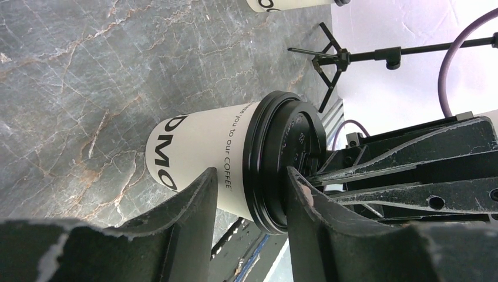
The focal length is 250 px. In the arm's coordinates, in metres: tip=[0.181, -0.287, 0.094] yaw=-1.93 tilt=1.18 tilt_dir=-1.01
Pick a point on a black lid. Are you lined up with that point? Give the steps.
Black lid: at (286, 131)
Going straight down, the gripper lands at: (158, 162)
Gap right in the picture ≈ 0.007 m
Gap up in the picture ≈ 0.024 m
Picture right, in the arm's axes = (cos(yaw), sin(yaw)) = (cos(-1.93), sin(-1.93)) = (-0.352, -0.936)
Picture up, in the arm's axes = (-sin(yaw), cos(yaw)) = (0.936, -0.352)
Move = gap right × picture right + gap up × picture up = 0.007 × (-0.352, -0.936) + 0.024 × (0.936, -0.352) = (0.020, -0.015) m
New position = tip + move = (0.181, -0.287) + (0.020, -0.015) = (0.201, -0.302) m
Distance to move = √(0.020² + (-0.015)²) = 0.025 m
Lined up (within 0.02 m)? 0.025 ≥ 0.02, so no
